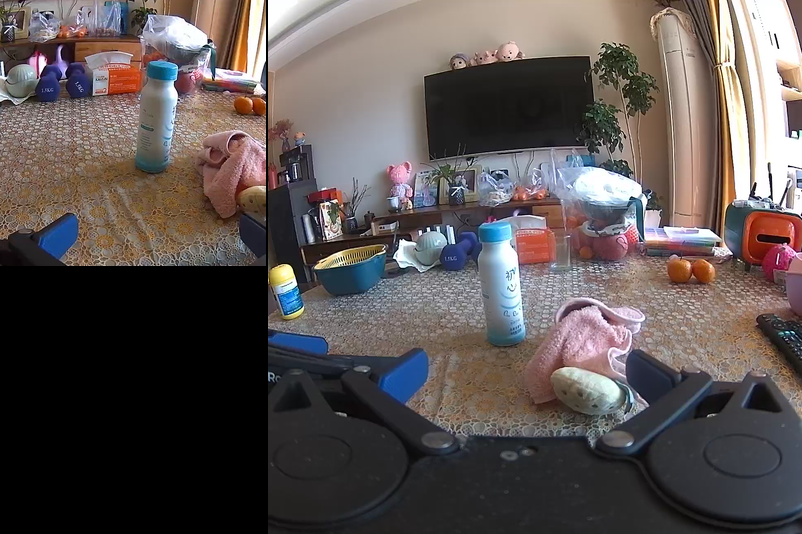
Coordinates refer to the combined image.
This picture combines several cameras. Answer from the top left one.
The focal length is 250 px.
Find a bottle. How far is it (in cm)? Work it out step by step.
Position in the image: (157, 117)
Endpoints: (139, 115), (174, 119)
Apparent span = √((174 - 139)² + (119 - 115)²) = 35 px
Actual span ≈ 4.8 cm
Depth = focal length × actual span / apparent span = 250 × 4.8 / 35 = 34.3 cm
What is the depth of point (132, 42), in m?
1.684
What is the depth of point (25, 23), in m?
1.573
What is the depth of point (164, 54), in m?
0.661
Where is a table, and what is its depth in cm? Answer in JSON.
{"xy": [29, 167], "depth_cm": 34.7}
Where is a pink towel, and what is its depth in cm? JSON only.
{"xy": [235, 163], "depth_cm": 29.8}
